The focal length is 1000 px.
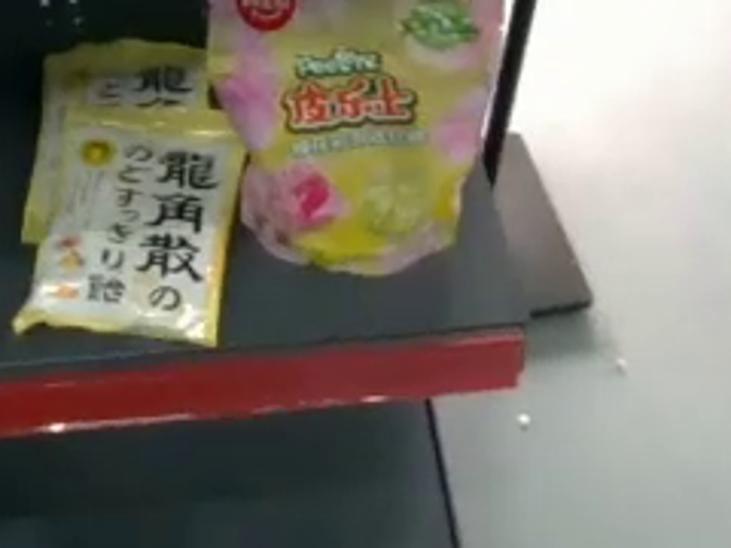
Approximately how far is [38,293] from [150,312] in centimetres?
7.5

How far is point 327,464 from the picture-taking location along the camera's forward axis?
1070 millimetres

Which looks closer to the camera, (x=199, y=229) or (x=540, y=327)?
(x=199, y=229)

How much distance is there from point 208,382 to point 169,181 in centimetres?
14.9

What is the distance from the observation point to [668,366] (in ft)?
4.144

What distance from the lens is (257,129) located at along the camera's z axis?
2.047 ft

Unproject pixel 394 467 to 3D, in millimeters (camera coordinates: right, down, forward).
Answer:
(29, 202, 1077)

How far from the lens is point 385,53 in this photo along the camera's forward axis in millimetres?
592

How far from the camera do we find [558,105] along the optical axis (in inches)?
58.31

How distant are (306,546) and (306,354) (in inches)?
16.24

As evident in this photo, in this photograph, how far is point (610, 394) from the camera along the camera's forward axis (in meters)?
1.235

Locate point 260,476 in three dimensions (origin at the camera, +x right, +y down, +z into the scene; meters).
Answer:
(-0.109, 0.209, 1.053)

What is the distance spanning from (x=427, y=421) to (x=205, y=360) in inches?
19.36

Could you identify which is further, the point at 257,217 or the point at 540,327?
the point at 540,327

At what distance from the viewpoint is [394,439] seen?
3.594 feet

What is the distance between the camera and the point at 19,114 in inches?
29.78

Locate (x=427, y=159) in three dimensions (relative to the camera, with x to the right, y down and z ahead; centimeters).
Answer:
(4.0, -7.3, 64.2)

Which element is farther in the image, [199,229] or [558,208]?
[558,208]

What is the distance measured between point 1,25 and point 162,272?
26.6 centimetres

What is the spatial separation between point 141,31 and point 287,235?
0.777ft

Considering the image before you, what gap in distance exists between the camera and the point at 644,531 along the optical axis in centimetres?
114.7
